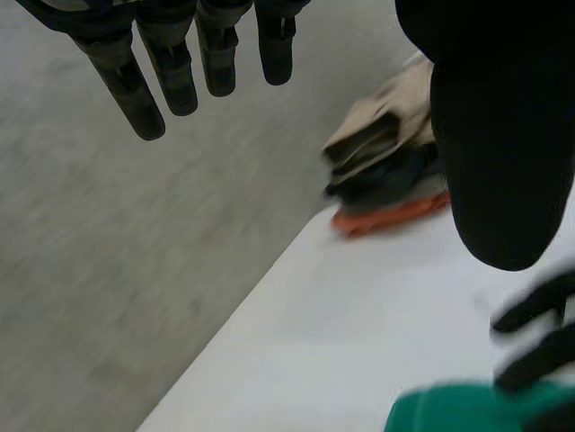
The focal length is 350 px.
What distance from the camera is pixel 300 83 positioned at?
1089 millimetres

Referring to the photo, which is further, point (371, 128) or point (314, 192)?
point (314, 192)

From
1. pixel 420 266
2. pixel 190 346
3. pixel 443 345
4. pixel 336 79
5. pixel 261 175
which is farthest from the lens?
pixel 336 79

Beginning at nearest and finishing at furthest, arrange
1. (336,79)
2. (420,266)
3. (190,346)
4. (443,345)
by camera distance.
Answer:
1. (443,345)
2. (420,266)
3. (190,346)
4. (336,79)

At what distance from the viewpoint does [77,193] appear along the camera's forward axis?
1.967 ft

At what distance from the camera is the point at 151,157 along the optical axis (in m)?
0.705

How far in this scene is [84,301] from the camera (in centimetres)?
56.8

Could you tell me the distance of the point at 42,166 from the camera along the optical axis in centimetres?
57.4

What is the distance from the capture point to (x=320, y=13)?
125.9 centimetres

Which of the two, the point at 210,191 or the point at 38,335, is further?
the point at 210,191

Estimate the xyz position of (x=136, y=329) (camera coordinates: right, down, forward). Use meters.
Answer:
(-0.265, 0.193, 0.612)

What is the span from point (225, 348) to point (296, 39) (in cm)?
96.6

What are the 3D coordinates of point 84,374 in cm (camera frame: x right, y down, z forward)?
(-31.9, 24.3, 54.6)

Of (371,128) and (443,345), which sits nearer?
(443,345)

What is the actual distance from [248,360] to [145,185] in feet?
1.253

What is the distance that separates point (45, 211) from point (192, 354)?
0.357 metres

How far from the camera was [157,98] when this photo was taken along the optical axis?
74.2cm

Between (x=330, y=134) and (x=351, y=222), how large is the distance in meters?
0.558

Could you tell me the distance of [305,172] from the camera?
1006 mm

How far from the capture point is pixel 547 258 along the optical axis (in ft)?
1.196

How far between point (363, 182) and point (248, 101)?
483mm

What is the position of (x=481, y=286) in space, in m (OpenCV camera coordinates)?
(0.213, 0.075, 0.388)

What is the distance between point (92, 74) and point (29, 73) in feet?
0.338
